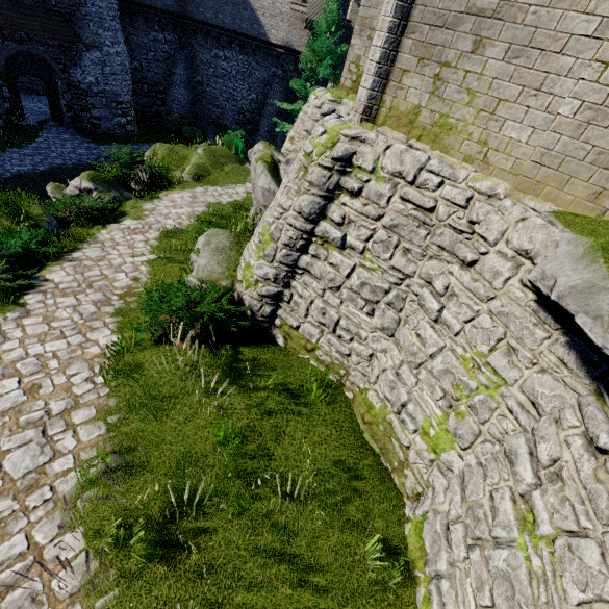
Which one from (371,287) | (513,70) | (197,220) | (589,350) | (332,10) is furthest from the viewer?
(332,10)

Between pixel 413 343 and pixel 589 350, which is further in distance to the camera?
pixel 413 343

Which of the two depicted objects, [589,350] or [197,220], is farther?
[197,220]

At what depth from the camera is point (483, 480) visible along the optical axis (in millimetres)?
4217

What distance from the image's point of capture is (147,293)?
827 cm

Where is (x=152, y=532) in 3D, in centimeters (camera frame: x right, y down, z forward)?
(-192, 288, 417)

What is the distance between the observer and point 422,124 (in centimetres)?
537

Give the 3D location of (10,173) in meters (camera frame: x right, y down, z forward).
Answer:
(-14.80, -6.60, 16.69)

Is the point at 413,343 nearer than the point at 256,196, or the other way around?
the point at 413,343

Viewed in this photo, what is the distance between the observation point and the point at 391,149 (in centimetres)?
546

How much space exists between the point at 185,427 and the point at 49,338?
3.27 meters

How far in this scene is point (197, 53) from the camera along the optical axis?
1062 inches

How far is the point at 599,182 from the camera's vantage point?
415cm

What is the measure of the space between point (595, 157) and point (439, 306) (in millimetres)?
2569

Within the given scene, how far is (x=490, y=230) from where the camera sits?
15.2ft

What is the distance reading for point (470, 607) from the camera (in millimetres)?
3609

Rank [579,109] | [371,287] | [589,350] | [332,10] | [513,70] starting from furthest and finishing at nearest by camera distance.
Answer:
[332,10] → [371,287] → [513,70] → [579,109] → [589,350]

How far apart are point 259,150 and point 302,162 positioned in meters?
3.72

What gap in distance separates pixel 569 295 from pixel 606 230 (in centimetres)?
147

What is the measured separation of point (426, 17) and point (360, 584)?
25.8 feet

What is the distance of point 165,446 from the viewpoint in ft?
16.5

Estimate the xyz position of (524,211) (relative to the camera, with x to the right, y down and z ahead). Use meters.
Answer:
(2.93, -1.23, 4.48)

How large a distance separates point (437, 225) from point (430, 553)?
14.9 feet
